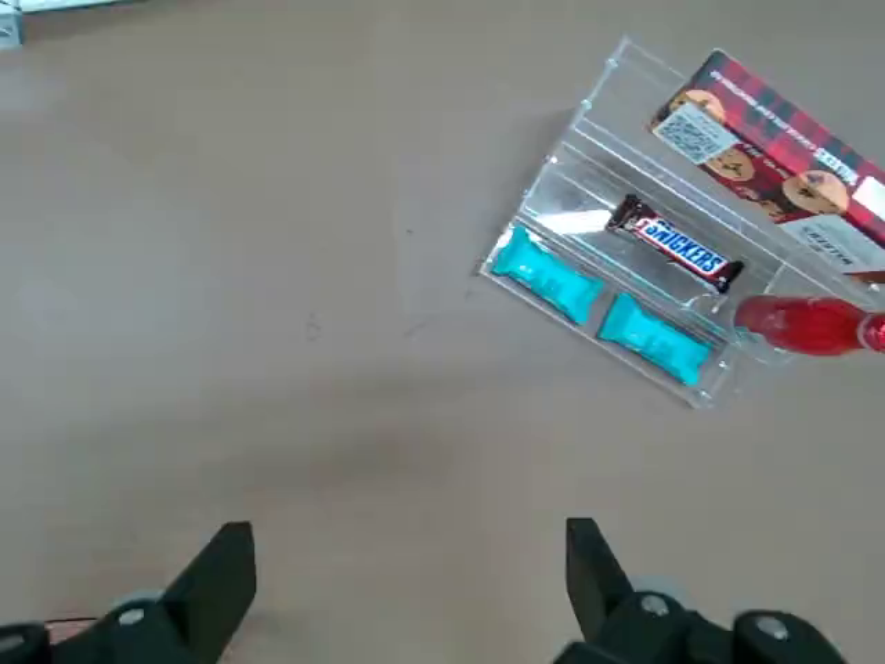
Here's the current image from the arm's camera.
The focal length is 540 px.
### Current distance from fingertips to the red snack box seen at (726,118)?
0.382 meters

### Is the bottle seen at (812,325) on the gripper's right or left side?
right

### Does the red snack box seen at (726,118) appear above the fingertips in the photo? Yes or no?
yes

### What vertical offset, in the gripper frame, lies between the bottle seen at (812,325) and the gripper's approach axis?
up by 0.029 meters

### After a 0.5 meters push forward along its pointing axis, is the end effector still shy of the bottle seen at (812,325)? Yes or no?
no

